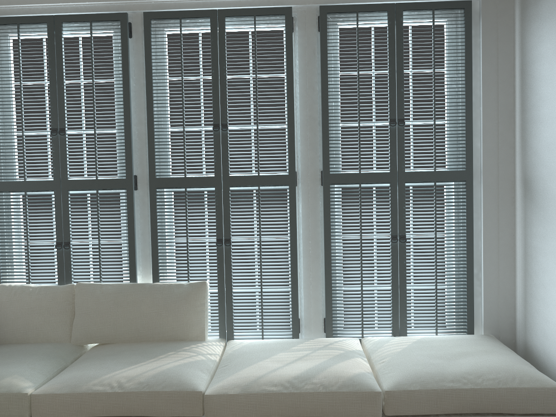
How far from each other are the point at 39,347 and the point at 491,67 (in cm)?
299

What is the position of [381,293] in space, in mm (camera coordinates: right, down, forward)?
(607, 495, 2886)

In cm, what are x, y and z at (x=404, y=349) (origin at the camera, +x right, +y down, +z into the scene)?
(66, 74, 258)

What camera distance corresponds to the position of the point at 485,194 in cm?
287

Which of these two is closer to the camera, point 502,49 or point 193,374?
point 193,374

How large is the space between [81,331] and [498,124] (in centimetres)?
266

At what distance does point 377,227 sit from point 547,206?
88cm

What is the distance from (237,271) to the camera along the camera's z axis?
2.91 meters

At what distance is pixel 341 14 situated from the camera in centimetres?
290

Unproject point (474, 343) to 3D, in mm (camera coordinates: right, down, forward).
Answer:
(1040, 715, 2611)

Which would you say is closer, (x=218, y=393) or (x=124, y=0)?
(x=218, y=393)

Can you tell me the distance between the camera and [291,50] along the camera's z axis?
9.33 feet

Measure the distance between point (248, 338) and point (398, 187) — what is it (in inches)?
49.1

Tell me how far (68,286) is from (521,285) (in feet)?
8.54

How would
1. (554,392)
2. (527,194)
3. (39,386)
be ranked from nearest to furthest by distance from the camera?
(554,392)
(39,386)
(527,194)

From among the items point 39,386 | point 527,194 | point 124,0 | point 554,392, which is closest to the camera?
point 554,392

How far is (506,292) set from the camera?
9.45ft

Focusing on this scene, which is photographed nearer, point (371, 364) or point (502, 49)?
point (371, 364)

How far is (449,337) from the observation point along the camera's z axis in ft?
9.02

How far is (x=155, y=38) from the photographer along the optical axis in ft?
9.66

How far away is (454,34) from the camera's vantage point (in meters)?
2.88

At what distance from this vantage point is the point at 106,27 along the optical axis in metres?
2.94

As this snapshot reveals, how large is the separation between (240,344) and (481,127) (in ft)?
6.10
